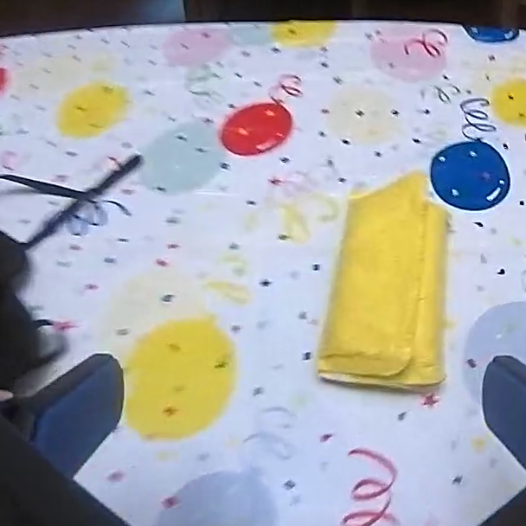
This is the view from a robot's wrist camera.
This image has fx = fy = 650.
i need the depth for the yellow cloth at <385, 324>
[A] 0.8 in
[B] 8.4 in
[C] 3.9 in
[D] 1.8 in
B

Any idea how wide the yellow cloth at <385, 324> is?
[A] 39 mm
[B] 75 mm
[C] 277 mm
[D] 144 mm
A

